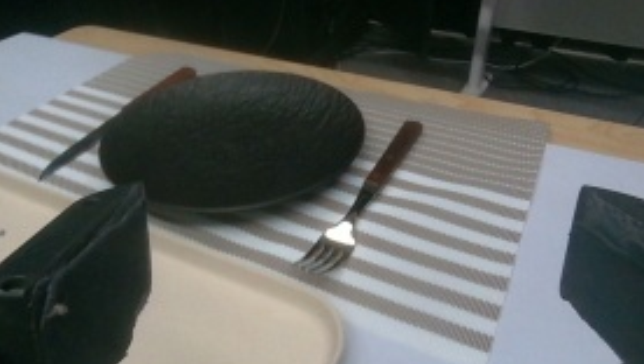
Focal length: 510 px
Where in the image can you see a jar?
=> Not in frame
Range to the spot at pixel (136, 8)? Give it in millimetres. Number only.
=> 1554
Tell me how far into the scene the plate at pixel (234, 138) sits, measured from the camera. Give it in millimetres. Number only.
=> 418
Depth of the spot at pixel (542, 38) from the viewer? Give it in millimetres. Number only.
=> 1985
